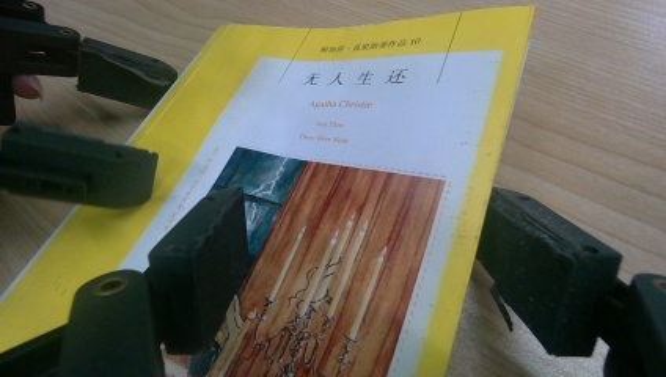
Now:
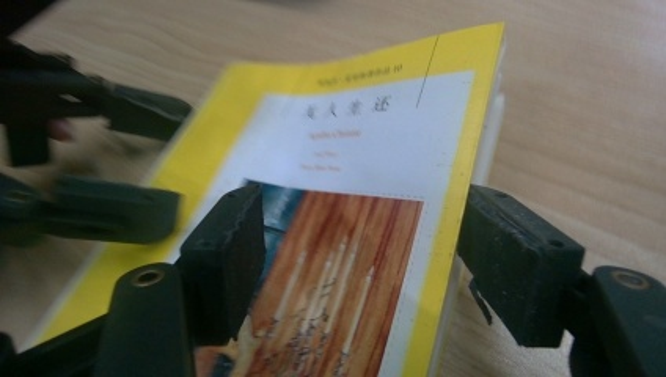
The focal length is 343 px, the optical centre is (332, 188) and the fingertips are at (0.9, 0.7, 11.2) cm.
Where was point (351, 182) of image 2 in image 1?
[360, 156]
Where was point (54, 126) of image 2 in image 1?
[21, 83]
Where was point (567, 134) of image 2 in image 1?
[585, 114]
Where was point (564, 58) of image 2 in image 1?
[582, 34]
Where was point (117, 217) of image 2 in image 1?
[81, 174]
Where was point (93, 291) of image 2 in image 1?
[56, 262]
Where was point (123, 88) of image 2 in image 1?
[95, 42]
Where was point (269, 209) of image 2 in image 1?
[263, 181]
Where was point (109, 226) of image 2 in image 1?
[72, 184]
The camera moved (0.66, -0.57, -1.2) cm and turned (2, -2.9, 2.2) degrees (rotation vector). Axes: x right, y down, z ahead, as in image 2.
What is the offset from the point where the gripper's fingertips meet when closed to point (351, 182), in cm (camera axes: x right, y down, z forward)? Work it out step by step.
Match in image 1: (360, 156)
Lens distortion: small
With the camera's turn undone = (360, 156) rotated by (-2, 2.9, -2.2) degrees = (376, 167)
Shift in x = 376 - 351 = 25 px
Pixels from centre = 376 - 332 = 44 px
Depth = (focal length * move right - pixels from centre * move ahead) / shift = (343 * 0.66 - 44 * (-1.2)) / 25 = (226.38 - (-52.8)) / 25 = 279.18 / 25 = 11.2 cm
Right of the camera = (x - centre x) * depth / focal length = (351 - 332) * 11.2 / 343 = 0.6 cm
Down from the camera = (y - centre y) * depth / focal length = (182 - 188) * 11.2 / 343 = -0.2 cm
From the fingertips = (right, down, depth) - fingertips = (0.6, -0.2, 11.2) - (0.9, 0.7, 11.2) = (-0.3, -0.9, 0.0) cm
Between the fingers? yes
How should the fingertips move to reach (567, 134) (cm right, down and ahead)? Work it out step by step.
Match in image 1: (585, 114)
Lens distortion: small
With the camera's turn undone = (585, 114) rotated by (-2, 2.9, -2.2) degrees = (608, 113)
Shift in x = 608 - 567 = 41 px
Pixels from centre = 608 - 332 = 276 px
Depth = (focal length * move right - pixels from centre * move ahead) / shift = (343 * 0.66 - 276 * (-1.2)) / 41 = (226.38 - (-331.2)) / 41 = 557.58 / 41 = 13.6 cm
Right of the camera = (x - centre x) * depth / focal length = (567 - 332) * 13.6 / 343 = 9.3 cm
Down from the camera = (y - centre y) * depth / focal length = (134 - 188) * 13.6 / 343 = -2.1 cm
From the fingertips = (right, down, depth) - fingertips = (9.3, -2.1, 13.6) - (0.9, 0.7, 11.2) = (8.4, -2.8, 2.4) cm
Between the fingers? no
